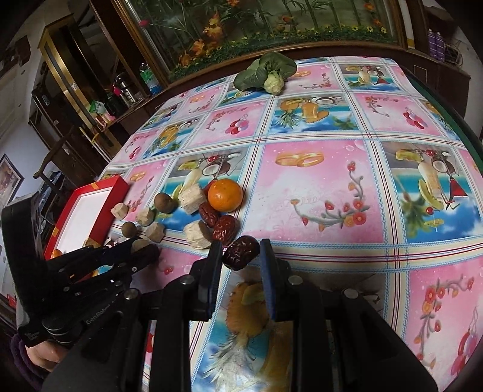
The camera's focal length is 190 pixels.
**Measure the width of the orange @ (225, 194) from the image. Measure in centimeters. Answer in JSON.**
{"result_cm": 3.1}

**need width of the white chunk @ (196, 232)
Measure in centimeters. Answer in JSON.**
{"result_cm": 2.1}

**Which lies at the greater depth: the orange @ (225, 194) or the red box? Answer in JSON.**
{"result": "red box"}

